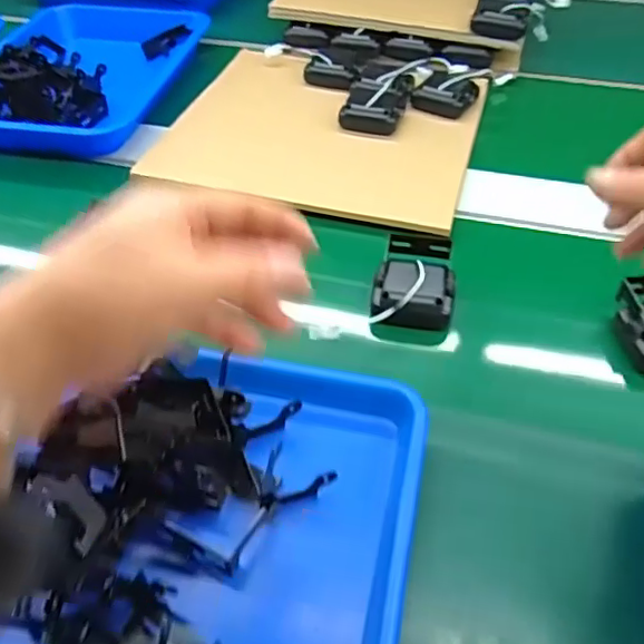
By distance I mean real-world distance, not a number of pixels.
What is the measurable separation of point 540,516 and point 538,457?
45 mm

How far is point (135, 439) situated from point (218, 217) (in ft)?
0.592

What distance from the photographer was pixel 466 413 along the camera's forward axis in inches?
20.67

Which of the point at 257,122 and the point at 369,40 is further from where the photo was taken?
the point at 369,40

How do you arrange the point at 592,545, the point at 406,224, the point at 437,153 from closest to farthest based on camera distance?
1. the point at 592,545
2. the point at 406,224
3. the point at 437,153

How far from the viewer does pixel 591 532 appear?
0.454 meters

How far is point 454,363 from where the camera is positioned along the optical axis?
1.759 feet

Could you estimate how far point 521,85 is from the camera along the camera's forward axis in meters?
0.850

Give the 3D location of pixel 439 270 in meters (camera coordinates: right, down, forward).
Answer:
(0.105, -0.046, 0.561)

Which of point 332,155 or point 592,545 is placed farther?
point 332,155

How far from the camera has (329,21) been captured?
87.9 cm

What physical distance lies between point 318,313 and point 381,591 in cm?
25.8

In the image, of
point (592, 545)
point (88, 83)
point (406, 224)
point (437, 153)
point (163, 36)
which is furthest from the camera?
point (163, 36)

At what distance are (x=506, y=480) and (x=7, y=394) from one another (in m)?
0.399

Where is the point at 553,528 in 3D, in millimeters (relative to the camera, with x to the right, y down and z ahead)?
(173, 155, 470)

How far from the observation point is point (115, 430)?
1.205 feet

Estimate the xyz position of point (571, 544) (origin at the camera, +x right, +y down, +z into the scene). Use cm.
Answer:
(18.2, 16.3, 45.9)

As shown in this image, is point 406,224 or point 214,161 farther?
point 214,161

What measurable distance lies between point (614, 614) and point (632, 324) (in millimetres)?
227

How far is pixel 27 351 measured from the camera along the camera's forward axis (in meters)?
0.208

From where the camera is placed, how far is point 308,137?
753 millimetres

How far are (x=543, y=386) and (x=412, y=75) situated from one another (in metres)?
0.477

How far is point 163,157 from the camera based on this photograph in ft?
2.310
